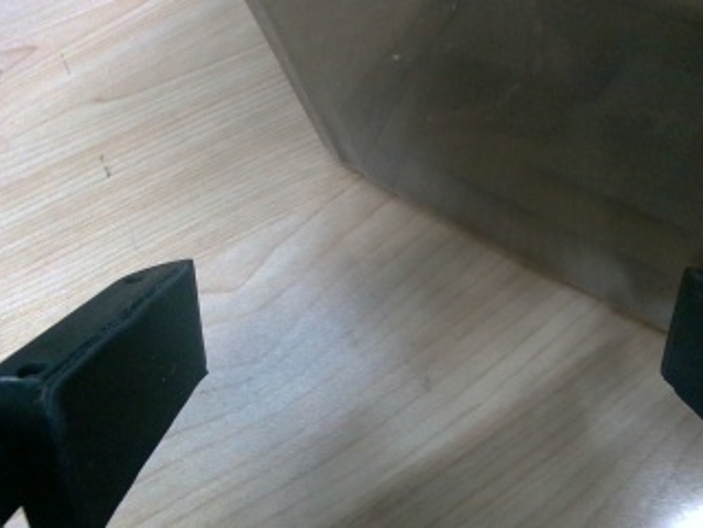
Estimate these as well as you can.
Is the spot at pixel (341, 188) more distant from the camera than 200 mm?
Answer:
no
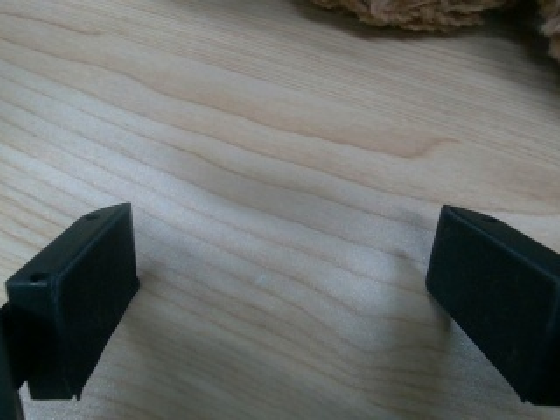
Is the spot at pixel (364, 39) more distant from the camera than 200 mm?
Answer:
no
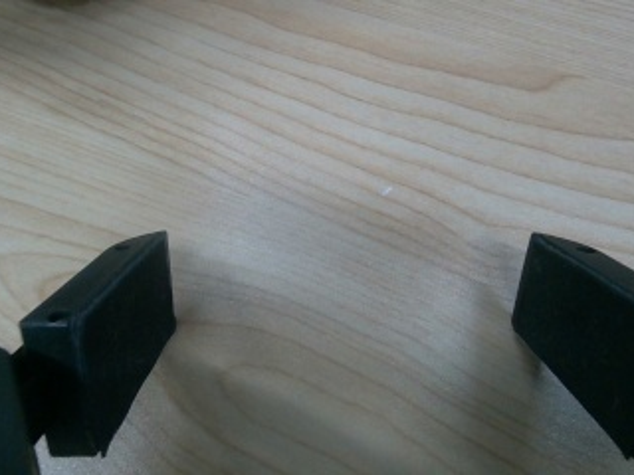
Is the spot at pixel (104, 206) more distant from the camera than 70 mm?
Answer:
yes
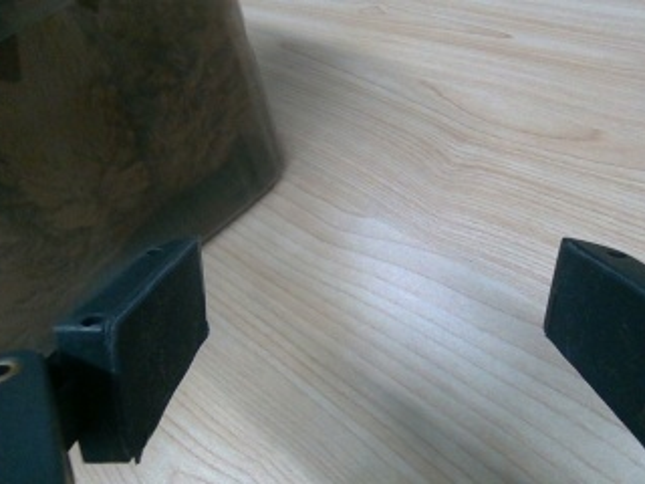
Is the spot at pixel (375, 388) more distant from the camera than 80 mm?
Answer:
yes
